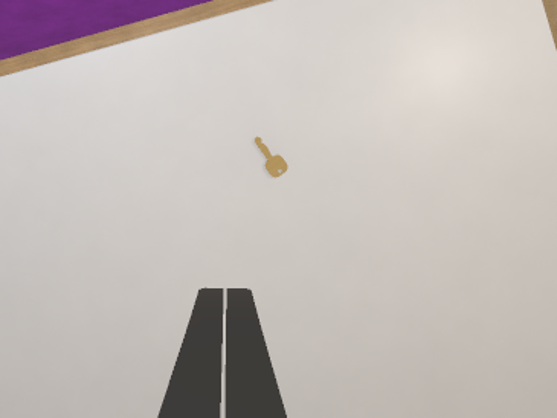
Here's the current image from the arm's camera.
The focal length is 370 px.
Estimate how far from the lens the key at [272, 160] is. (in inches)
14.5
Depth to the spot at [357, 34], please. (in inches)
14.2
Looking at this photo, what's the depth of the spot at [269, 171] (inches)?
14.5
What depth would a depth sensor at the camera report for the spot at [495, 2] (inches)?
14.5
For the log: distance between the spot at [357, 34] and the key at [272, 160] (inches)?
6.1
